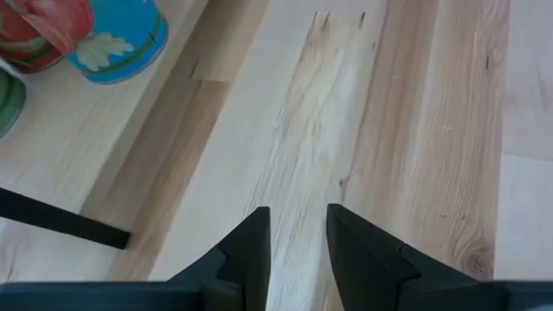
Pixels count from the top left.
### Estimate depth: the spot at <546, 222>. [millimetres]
155 mm

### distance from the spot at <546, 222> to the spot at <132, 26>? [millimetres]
241 mm

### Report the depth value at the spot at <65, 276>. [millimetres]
196 mm

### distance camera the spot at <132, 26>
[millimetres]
182 mm

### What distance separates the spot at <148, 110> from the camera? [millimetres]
196 mm

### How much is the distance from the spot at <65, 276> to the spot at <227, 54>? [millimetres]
193 mm

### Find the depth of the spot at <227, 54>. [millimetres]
254 mm

